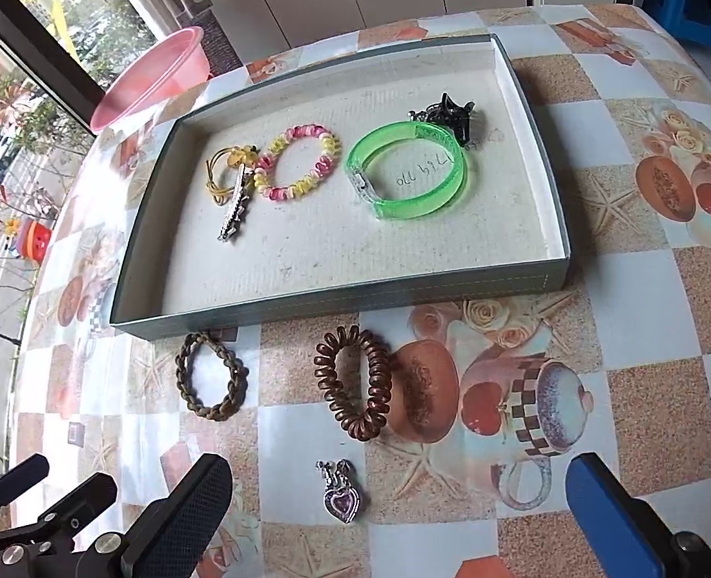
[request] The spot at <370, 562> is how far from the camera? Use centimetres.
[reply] 16.4 cm
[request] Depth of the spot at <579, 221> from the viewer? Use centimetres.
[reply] 20.5 cm
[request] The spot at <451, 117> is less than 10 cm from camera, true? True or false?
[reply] false
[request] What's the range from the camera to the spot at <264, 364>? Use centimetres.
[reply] 23.0 cm
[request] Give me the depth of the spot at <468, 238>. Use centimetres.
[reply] 21.9 cm
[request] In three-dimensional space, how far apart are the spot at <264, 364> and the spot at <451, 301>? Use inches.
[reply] 4.5 in
